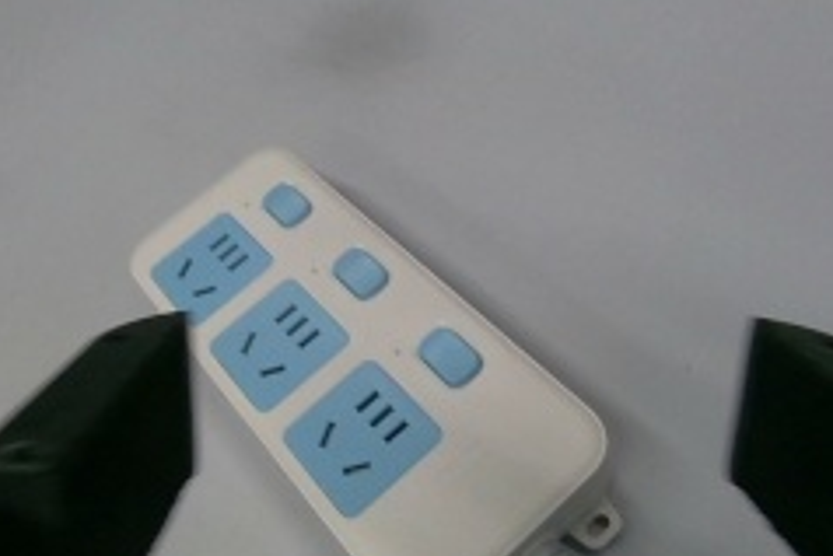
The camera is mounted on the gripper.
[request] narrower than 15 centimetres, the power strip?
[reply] Yes
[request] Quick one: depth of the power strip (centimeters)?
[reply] Roughly 20.0 centimetres
